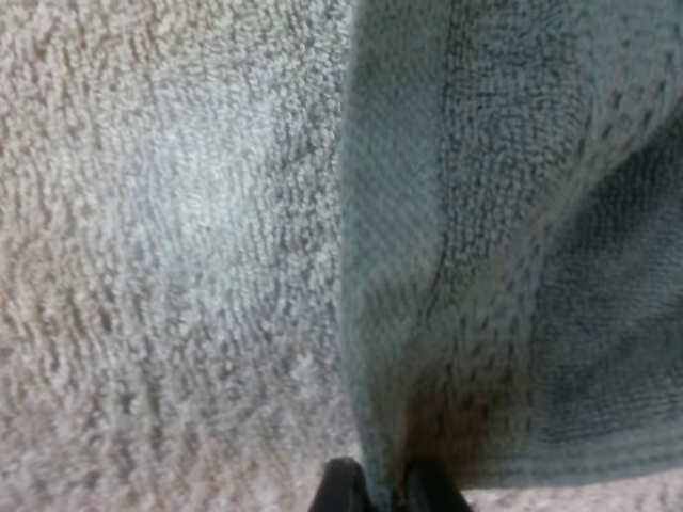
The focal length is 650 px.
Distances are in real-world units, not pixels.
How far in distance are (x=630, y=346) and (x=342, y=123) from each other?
0.072 metres

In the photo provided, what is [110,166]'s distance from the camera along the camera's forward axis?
135 millimetres

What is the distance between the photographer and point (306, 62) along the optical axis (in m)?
0.141

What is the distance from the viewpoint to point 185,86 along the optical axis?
13.7cm

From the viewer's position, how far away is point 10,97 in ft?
0.426

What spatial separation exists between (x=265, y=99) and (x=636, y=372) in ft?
0.309

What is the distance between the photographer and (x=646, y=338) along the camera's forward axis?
0.129 metres

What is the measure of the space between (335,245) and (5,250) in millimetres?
67

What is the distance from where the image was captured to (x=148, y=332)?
0.458 feet

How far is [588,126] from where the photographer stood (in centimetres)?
12.1

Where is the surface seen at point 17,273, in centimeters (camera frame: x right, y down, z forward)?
(-6.9, 0.1, 13.3)

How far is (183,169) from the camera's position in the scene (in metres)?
0.138

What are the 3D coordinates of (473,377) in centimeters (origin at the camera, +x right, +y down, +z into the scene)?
(2.2, 2.1, 12.3)

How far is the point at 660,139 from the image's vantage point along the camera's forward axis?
0.421 ft

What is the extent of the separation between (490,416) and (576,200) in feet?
0.148

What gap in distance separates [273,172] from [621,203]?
0.072m

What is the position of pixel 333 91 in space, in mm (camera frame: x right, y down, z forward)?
(-5, -38, 141)
